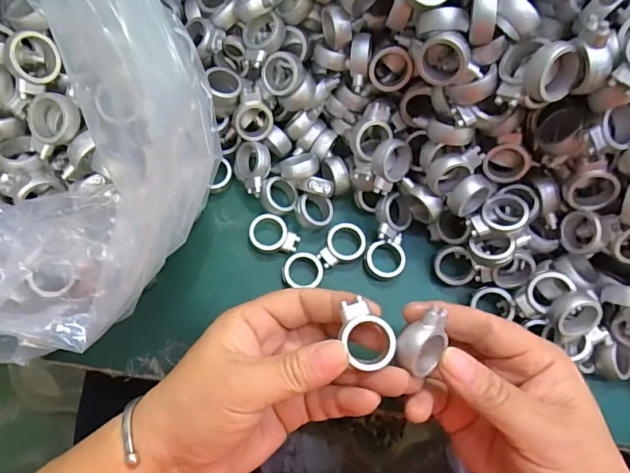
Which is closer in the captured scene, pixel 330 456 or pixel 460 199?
pixel 460 199

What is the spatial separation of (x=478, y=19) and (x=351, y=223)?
0.140 m

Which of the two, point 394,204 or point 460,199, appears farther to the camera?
point 394,204

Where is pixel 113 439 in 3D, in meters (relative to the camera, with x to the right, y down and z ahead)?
(-0.097, 0.098, 0.210)

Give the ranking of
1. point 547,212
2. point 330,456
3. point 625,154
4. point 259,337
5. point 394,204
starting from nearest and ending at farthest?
point 259,337, point 625,154, point 547,212, point 394,204, point 330,456

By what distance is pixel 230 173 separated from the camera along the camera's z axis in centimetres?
31.6

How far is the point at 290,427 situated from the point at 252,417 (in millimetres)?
41

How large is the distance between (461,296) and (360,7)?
194 mm

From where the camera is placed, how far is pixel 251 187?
306 millimetres

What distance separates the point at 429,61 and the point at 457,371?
0.551 ft

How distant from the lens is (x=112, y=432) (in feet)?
0.698

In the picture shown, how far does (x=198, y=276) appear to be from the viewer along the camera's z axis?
30.4 centimetres

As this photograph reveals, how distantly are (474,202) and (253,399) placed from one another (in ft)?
0.588

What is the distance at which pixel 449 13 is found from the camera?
24.4cm

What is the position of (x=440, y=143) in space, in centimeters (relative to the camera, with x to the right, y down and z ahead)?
(7.3, -5.5, 27.5)

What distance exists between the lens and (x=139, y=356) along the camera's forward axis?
0.284 meters

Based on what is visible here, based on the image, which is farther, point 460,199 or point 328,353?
point 460,199

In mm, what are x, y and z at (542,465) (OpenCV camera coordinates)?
(99, 101, 210)

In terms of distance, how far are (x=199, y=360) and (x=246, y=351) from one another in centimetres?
2.3

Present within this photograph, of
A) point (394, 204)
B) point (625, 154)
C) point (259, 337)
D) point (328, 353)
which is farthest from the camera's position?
point (394, 204)

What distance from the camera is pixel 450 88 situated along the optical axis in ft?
0.834

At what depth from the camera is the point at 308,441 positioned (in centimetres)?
52.2

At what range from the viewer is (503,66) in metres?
0.246
